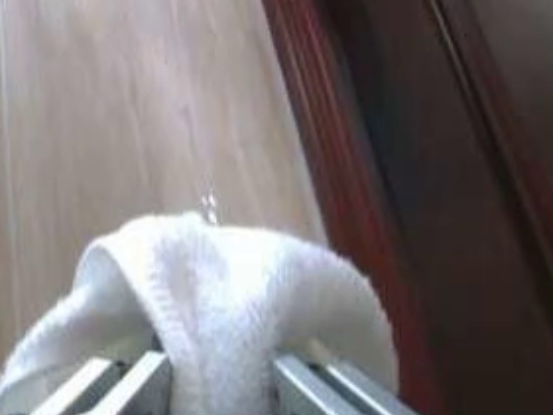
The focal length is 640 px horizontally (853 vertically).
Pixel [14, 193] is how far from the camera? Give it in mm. 802 mm.
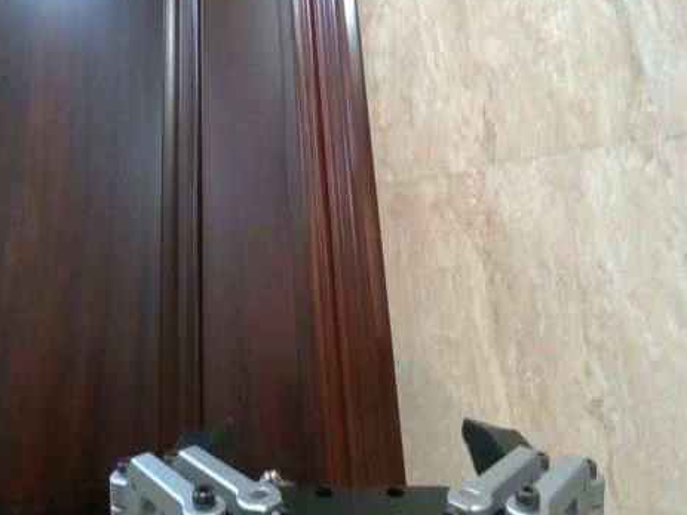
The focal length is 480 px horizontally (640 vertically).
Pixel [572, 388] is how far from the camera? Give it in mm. 363 mm.
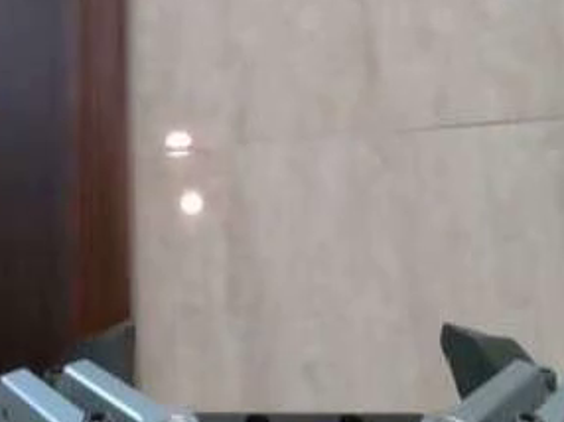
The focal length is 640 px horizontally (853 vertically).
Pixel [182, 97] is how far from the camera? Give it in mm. 590 mm.
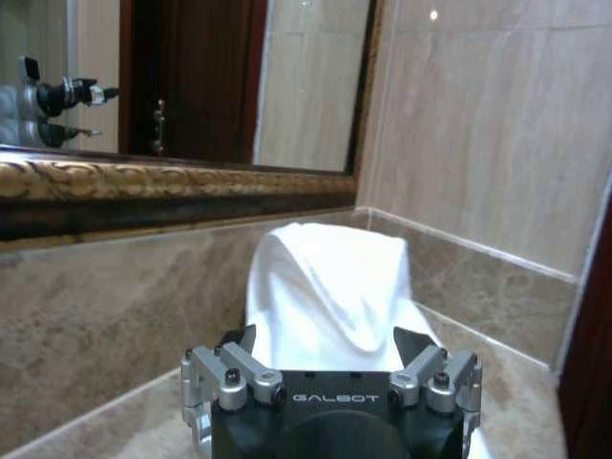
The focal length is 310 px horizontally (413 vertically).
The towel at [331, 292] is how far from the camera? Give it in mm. 289 mm.
